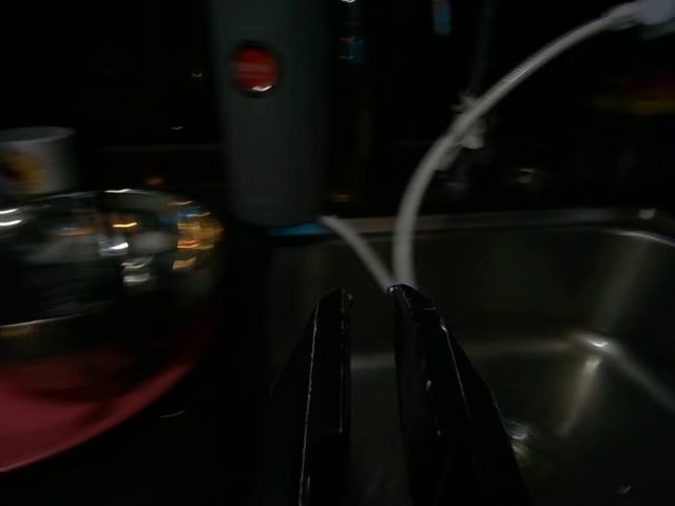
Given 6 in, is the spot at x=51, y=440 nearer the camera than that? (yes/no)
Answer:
No.
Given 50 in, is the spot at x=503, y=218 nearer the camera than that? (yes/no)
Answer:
Yes.
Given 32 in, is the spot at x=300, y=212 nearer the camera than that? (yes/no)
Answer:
Yes.
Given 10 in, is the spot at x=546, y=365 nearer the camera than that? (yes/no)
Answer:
No.
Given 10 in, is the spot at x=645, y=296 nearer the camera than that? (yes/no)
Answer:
No.
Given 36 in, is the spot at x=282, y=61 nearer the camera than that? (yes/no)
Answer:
Yes.
